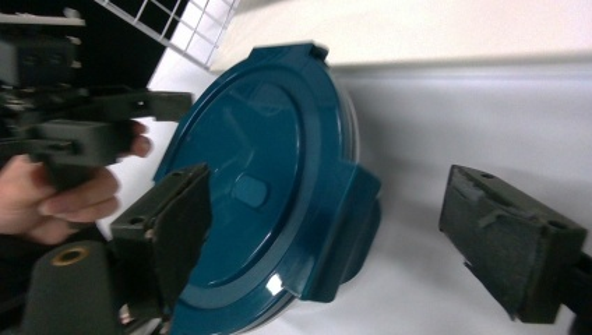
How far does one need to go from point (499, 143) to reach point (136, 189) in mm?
403

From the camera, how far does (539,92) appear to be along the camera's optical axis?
135 mm

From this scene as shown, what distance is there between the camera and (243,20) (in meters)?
0.326

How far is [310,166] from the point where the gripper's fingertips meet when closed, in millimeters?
9

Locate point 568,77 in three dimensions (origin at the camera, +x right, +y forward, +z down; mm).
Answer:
(117, 129, -39)

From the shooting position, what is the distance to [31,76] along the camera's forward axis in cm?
22.0

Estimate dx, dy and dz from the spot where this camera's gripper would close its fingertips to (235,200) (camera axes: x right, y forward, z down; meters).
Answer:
(-0.036, 0.025, 0.008)

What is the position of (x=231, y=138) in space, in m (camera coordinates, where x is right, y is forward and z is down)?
(-0.035, 0.168, -0.016)

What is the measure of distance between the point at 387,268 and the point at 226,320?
8.1cm

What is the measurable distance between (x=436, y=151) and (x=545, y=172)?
1.80 inches

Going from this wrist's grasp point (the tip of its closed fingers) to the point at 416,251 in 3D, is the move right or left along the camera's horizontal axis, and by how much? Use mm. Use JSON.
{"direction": "right", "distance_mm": 50}

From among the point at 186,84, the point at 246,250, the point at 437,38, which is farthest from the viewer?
the point at 186,84

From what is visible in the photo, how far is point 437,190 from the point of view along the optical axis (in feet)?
0.492

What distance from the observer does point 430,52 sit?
16.4 centimetres

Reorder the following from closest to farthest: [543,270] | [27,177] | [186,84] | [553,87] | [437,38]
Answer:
[543,270] → [553,87] → [437,38] → [27,177] → [186,84]

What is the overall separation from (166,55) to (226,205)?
18.08 inches

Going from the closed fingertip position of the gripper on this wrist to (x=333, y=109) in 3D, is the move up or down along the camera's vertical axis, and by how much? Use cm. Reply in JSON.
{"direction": "up", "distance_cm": 2.7}

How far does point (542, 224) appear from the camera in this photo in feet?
0.202

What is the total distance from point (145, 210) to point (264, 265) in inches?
2.47

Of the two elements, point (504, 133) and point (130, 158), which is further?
point (130, 158)

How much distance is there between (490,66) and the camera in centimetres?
14.7

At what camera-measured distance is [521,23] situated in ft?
0.452

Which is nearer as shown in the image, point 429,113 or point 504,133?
point 504,133

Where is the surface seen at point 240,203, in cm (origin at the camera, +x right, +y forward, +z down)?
(-2.4, 13.1, 1.6)

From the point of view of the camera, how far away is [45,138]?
0.171m

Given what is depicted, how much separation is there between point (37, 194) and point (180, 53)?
0.184 meters

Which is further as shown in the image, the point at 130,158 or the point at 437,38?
the point at 130,158
